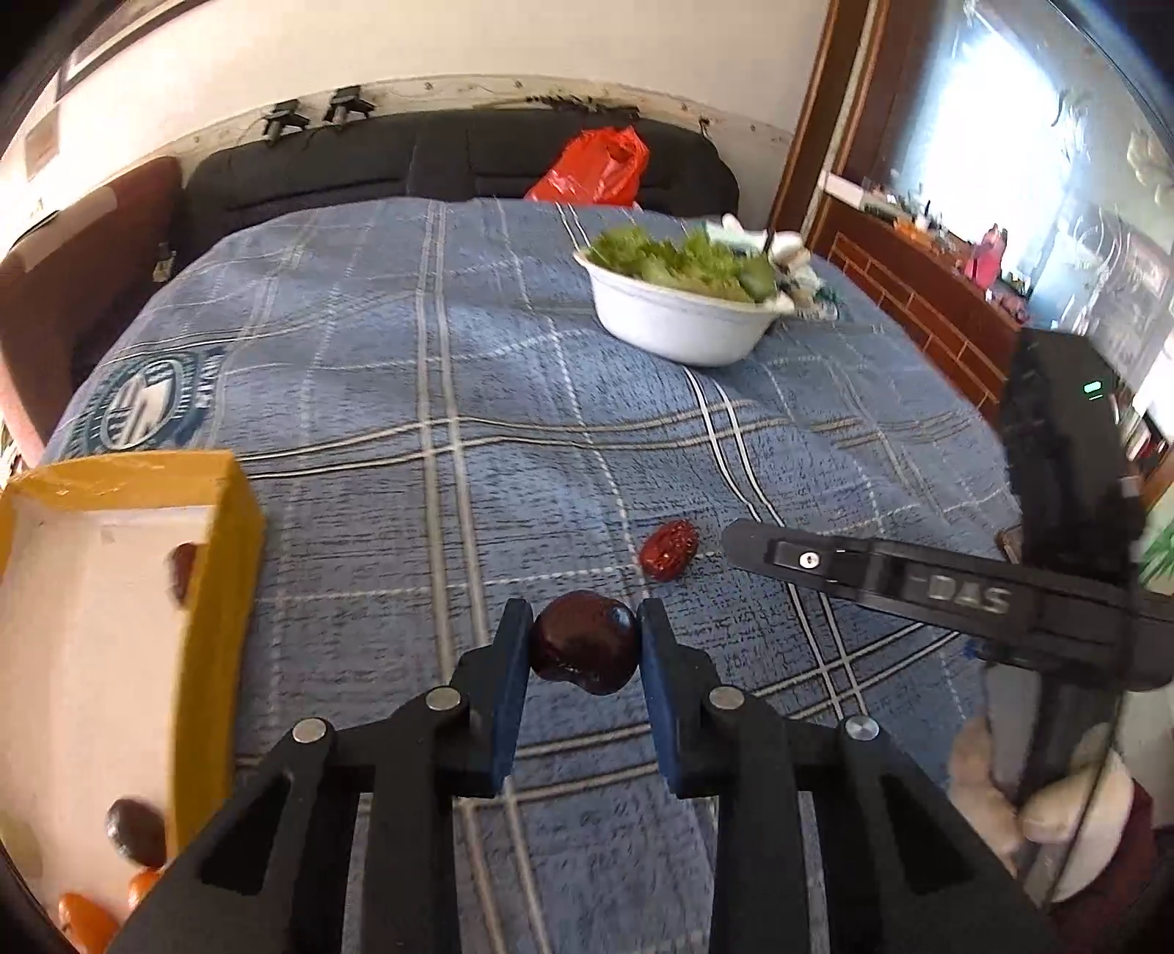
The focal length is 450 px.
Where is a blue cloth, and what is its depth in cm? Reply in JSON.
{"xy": [440, 411], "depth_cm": 22.2}
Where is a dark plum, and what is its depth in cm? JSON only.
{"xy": [583, 652], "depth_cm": 10.6}
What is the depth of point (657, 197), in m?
1.18
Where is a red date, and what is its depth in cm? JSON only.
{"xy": [668, 550], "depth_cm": 18.9}
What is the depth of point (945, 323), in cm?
73.1
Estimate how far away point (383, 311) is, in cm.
28.2
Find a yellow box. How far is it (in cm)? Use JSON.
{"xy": [220, 587], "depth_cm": 12.5}
